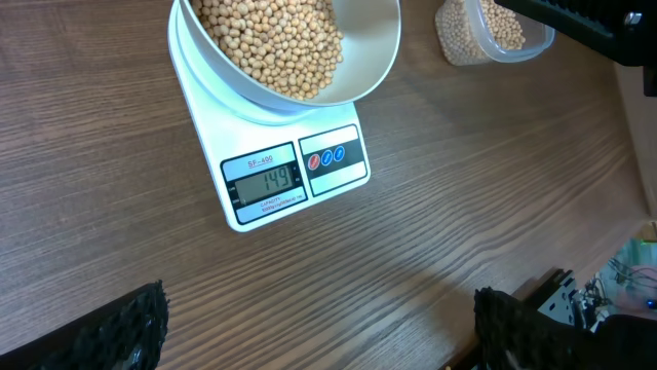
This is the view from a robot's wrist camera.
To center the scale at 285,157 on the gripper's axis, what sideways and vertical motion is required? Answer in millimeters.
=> 38 millimetres left, 35 millimetres down
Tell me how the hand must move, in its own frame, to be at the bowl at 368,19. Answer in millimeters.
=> 33 millimetres right, 75 millimetres up, 248 millimetres forward
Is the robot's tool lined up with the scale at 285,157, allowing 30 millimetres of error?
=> no
